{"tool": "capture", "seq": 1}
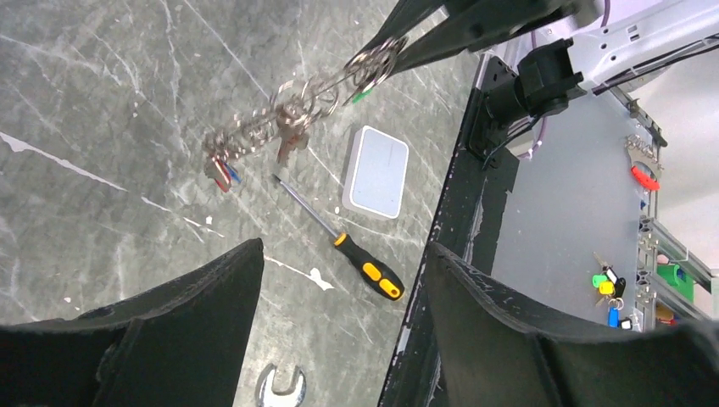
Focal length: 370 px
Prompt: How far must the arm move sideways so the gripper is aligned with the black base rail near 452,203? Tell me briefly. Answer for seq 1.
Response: Approximately 139 millimeters right.

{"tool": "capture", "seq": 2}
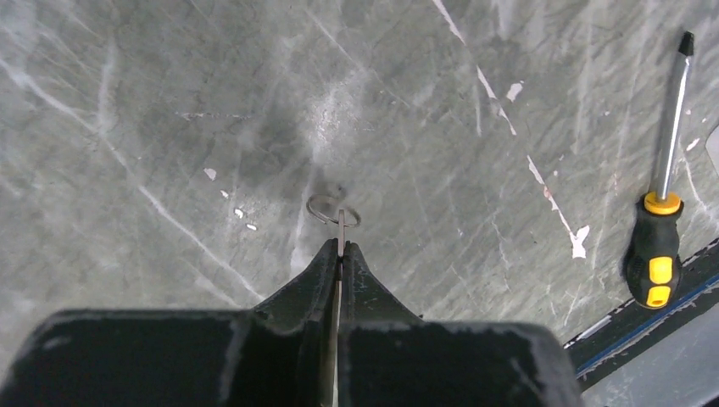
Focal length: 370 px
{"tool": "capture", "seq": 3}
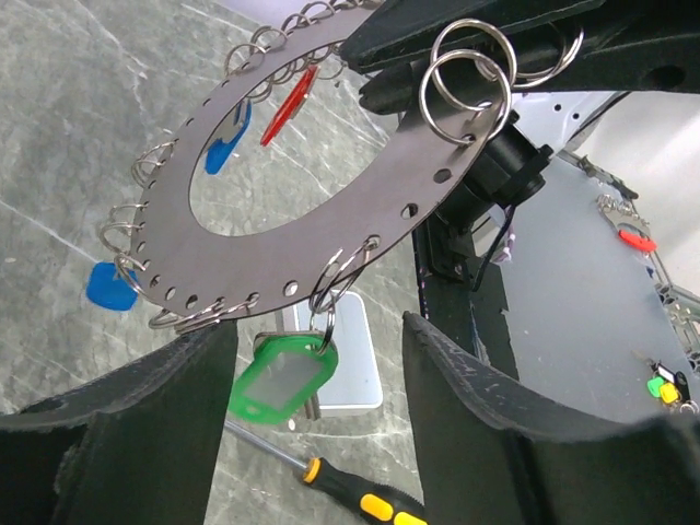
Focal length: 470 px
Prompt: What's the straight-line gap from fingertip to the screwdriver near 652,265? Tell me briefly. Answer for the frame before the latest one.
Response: Around 220 millimeters to the screwdriver near 652,265.

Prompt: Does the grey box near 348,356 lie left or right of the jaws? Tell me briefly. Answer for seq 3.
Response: My answer: right.

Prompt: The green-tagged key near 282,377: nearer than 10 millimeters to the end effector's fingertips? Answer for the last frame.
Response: no

